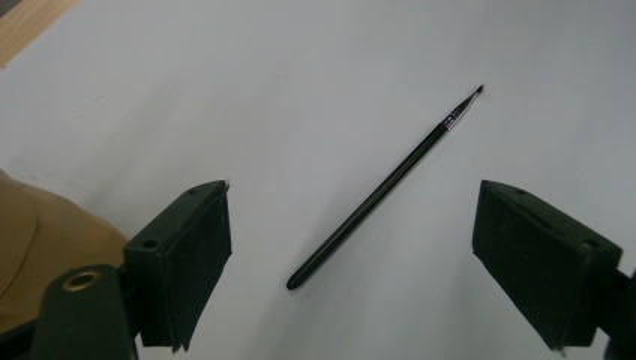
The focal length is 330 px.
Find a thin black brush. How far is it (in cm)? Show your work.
Location: (386, 183)
Opposite edges: (288, 288), (482, 88)
Size in pixels = sqrt((482 - 288)^2 + (288 - 88)^2) = 279 px
True size ≈ 14.6 cm
Distance from the camera = focal length * true size / size in pixels = 330 * 14.6 / 279 = 17.3 cm
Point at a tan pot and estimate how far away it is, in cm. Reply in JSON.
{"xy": [29, 240], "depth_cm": 11.0}
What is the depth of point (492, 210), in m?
0.091
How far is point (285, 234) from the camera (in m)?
0.160
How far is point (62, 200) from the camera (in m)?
0.142
